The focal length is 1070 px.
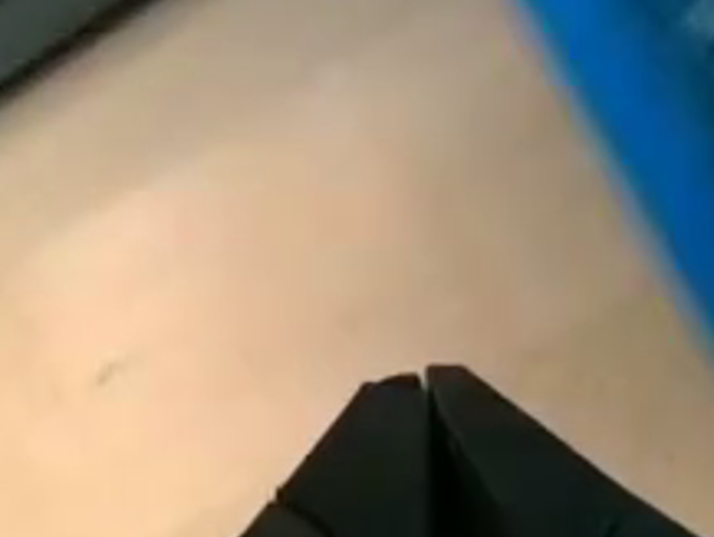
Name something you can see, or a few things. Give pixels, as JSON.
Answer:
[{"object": "blue bin", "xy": [636, 107]}]

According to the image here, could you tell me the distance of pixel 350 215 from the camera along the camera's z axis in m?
0.14

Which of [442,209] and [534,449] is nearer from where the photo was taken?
[534,449]

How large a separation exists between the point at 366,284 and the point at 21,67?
0.06 m

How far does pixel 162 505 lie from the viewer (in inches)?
5.83

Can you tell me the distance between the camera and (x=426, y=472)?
8.5cm

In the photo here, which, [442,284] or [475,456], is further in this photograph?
[442,284]

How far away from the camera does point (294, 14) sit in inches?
5.28

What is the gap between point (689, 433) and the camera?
0.13 metres

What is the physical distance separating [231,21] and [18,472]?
71mm

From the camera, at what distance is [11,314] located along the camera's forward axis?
14.8cm

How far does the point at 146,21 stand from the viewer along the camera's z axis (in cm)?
13.9

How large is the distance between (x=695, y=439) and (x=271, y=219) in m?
0.06

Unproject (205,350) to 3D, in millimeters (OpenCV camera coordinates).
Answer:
(-20, 11, 143)

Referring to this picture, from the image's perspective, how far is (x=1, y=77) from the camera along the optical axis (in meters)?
0.14

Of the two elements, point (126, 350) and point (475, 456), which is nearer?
point (475, 456)

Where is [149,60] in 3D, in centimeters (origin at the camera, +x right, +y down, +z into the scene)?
(-2.8, -2.8, 13.9)
